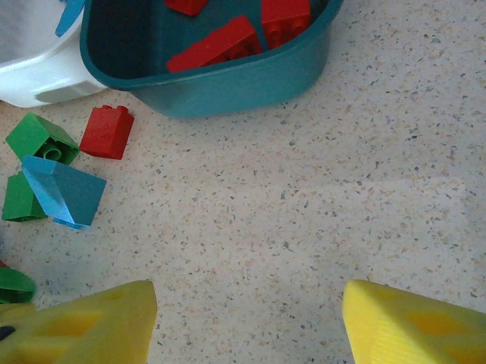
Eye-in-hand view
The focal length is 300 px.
### How far must I push the gripper forward so the fingertips line up with the teal tray seen at <130, 37> (millimeters)? A rough figure will do.
Along the tool axis, the teal tray seen at <130, 37> sits beyond the tool tip by 188 millimetres.

### How far must I push the gripper forward so the fingertips line up with the red lego seen at <108, 128> (millimeters)? A rough figure will do.
Along the tool axis, the red lego seen at <108, 128> sits beyond the tool tip by 161 millimetres.

### How far must I push the gripper forward so the fingertips line up with the blue lego seen at <68, 193> (millimeters)? A rough figure will do.
Along the tool axis, the blue lego seen at <68, 193> sits beyond the tool tip by 116 millimetres.

### Which horizontal and vertical shift centers the end effector on the red lego seen at <108, 128> (millimeters)? A rough figure will do.
Depth aside, aligning with the red lego seen at <108, 128> needs a move of 109 millimetres left and 9 millimetres up.

### How big a vertical shift, in the gripper's own frame, aims the gripper at the teal tray seen at <130, 37> (millimeters)? A rough figure will do.
In gripper coordinates, the vertical delta from the gripper's pointing axis to the teal tray seen at <130, 37> is 74 millimetres up.

